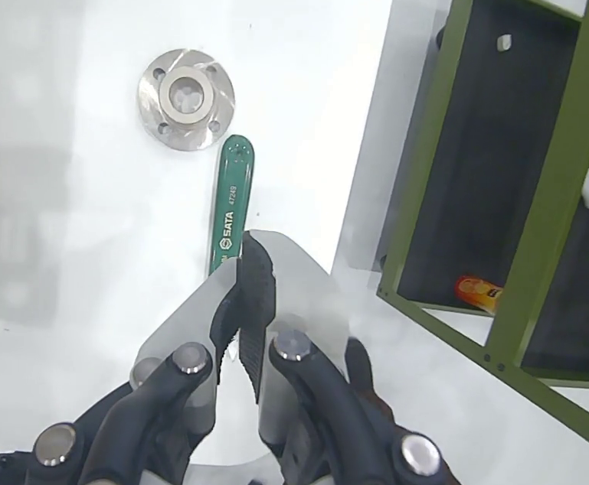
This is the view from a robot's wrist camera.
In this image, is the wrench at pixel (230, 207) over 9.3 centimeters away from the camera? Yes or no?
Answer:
yes
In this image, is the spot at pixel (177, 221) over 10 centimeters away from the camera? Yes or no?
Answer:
yes
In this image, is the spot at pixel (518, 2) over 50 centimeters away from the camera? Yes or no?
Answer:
yes
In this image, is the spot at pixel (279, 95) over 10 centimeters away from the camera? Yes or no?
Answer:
yes
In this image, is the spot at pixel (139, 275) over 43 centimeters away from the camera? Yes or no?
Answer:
no
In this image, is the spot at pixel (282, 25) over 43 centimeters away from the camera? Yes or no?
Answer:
no
